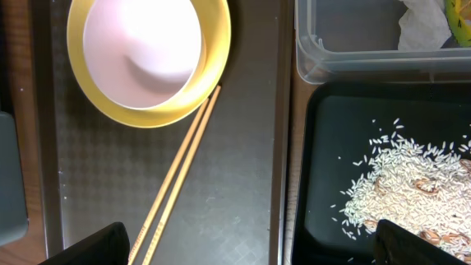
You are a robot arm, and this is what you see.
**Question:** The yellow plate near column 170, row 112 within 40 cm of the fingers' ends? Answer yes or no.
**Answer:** Yes

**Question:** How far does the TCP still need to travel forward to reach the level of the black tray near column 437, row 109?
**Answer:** 163 mm.

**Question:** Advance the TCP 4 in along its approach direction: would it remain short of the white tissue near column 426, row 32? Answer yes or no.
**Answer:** Yes

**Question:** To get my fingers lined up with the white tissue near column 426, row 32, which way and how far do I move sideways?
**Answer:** Estimate: 143 mm right.

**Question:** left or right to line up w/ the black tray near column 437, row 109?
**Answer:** I'd say right.

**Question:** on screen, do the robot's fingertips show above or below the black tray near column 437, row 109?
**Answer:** In the photo, the robot's fingertips are below the black tray near column 437, row 109.

